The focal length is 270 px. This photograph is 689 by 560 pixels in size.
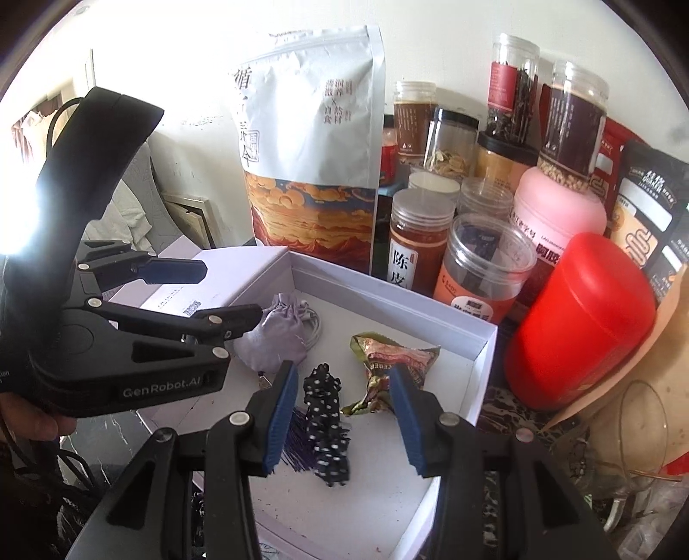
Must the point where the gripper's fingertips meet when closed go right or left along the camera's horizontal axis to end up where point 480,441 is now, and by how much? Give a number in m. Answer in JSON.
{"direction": "right", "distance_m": 0.042}

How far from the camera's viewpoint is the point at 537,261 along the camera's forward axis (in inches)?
8.02

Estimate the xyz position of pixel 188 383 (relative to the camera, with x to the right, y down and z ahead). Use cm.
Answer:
(-6.1, 3.4, 8.9)

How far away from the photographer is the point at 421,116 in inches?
10.40

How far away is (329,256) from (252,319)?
13.4 cm

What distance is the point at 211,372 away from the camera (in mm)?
98

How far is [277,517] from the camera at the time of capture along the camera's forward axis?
15.0cm

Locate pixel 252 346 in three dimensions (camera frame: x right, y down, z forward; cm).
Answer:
(-7.6, 4.2, 21.4)

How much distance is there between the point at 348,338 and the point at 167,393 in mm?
200

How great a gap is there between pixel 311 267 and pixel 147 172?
32.23 inches

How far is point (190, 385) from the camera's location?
9.0 cm

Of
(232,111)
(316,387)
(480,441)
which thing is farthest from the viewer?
(232,111)

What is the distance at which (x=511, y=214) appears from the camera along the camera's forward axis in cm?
22.5

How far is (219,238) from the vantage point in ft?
2.783

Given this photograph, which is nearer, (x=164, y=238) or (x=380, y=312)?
(x=380, y=312)

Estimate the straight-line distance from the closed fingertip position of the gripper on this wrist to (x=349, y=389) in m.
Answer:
0.111

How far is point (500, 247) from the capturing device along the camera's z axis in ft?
0.650

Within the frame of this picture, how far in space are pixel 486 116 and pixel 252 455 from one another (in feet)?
1.342

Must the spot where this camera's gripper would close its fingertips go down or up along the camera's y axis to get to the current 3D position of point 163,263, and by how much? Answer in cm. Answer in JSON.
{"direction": "up", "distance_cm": 6.0}

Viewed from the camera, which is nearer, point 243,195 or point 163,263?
point 163,263

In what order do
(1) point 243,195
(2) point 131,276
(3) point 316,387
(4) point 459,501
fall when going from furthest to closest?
(1) point 243,195 > (3) point 316,387 > (2) point 131,276 > (4) point 459,501

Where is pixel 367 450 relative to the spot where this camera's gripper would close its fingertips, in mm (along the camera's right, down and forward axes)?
(19, 88, 61)

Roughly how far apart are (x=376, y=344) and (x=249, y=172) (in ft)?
0.748

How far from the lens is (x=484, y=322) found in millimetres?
206

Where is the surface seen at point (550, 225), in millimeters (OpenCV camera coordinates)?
(187, -65, 177)

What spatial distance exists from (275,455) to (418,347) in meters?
0.208

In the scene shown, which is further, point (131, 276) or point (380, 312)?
point (380, 312)
